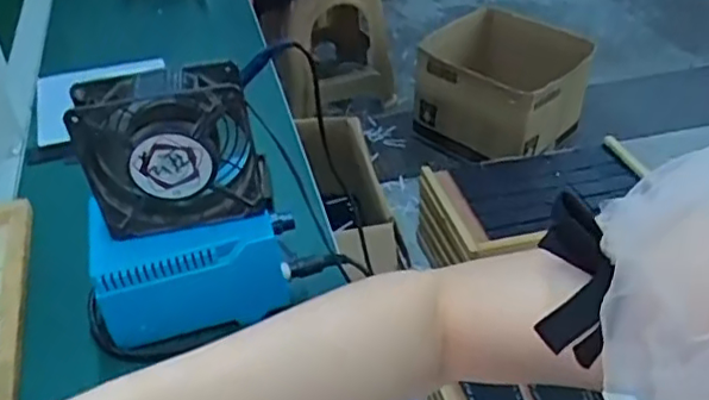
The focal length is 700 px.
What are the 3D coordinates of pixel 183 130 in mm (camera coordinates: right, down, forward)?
(-118, -48, 485)

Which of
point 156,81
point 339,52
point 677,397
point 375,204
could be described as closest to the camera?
point 677,397

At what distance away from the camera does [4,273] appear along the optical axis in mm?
592

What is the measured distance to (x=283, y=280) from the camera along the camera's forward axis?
571mm

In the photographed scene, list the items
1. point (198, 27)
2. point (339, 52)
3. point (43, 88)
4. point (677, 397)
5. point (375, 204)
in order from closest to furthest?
point (677, 397), point (43, 88), point (198, 27), point (375, 204), point (339, 52)

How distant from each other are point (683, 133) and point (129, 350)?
164.8 centimetres

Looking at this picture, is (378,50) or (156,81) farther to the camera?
(378,50)

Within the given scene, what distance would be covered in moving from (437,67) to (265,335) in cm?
144.7

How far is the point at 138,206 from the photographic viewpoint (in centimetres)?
53.3

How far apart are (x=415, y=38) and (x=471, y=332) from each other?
1941 millimetres

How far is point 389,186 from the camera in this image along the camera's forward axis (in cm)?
188.4

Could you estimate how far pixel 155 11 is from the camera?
100.7cm

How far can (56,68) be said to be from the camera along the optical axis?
877mm

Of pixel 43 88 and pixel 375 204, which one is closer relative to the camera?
pixel 43 88

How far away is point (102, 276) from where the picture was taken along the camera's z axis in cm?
51.2

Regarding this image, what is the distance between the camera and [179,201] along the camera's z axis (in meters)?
0.531

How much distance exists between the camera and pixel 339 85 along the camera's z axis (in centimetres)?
213.0

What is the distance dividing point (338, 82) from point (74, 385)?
1.677 metres

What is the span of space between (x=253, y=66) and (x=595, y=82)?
114.5 cm

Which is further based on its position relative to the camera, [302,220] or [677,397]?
[302,220]

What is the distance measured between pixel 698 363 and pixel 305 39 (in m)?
1.917

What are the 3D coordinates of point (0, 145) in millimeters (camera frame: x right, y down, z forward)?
(-371, -57, 735)

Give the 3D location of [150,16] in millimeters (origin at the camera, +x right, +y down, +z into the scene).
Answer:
(-294, -264, 1009)
